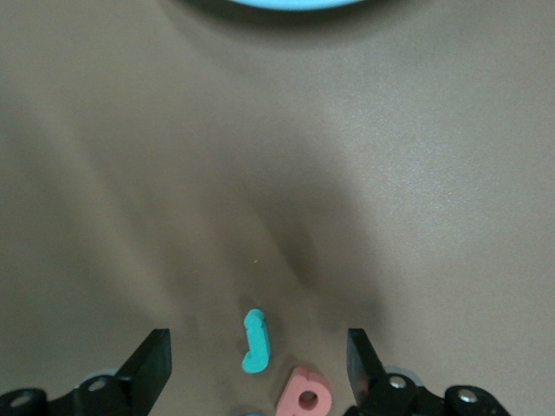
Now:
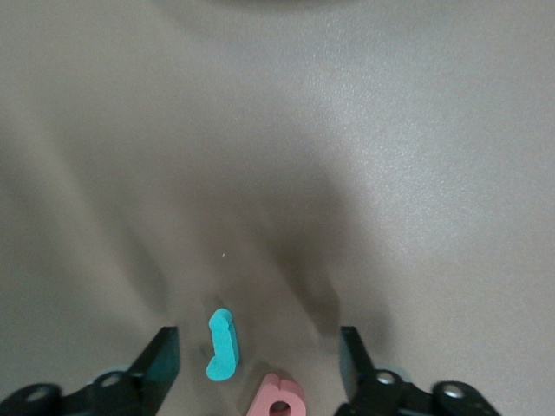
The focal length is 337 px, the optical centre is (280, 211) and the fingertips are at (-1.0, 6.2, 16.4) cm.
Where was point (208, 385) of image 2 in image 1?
[244, 377]
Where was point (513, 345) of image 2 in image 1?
[520, 339]
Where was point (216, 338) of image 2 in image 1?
[250, 335]
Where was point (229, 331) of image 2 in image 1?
[262, 329]
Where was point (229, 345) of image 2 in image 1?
[262, 341]
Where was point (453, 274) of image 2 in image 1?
[462, 275]
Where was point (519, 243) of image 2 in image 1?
[521, 246]
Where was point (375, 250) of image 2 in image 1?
[391, 255]
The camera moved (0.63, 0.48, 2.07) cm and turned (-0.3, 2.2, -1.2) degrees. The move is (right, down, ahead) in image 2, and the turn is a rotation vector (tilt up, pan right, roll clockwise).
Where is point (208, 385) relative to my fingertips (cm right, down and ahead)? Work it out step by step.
In image 1: (244, 377)
Lens distortion: small
Without the rotation = (244, 377) rotated by (0.3, -2.2, 1.2) degrees = (227, 375)
Shift in x = 227 - 208 = 19 px
Pixels from centre = 227 - 280 = -53 px
Depth = (focal length * move right - pixels from centre * move ahead) / shift = (337 * 0.63 - (-53) * 2.07) / 19 = (212.31 - (-109.71)) / 19 = 322.02 / 19 = 16.9 cm
Right of the camera = (x - centre x) * depth / focal length = (208 - 280) * 16.9 / 337 = -3.6 cm
Down from the camera = (y - centre y) * depth / focal length = (385 - 211) * 16.9 / 337 = 8.7 cm
From the fingertips = (right, down, depth) - fingertips = (-3.6, 8.7, 16.9) - (-1.0, 6.2, 16.4) = (-2.6, 2.5, 0.5) cm
Between the fingers? no
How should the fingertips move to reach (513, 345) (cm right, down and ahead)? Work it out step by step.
In image 1: (520, 339)
Lens distortion: small
Without the rotation = (520, 339) rotated by (0.3, -2.2, 1.2) degrees = (498, 338)
Shift in x = 498 - 513 = -15 px
Pixels from centre = 498 - 280 = 218 px
Depth = (focal length * move right - pixels from centre * move ahead) / shift = (337 * 0.63 - 218 * 2.07) / (-15) = (212.31 - 451.26) / (-15) = -238.95 / (-15) = 15.9 cm
Right of the camera: about 11.2 cm
Down from the camera: about 6.4 cm
From the fingertips = (right, down, depth) - fingertips = (11.2, 6.4, 15.9) - (-1.0, 6.2, 16.4) = (12.2, 0.2, -0.5) cm
Between the fingers? no
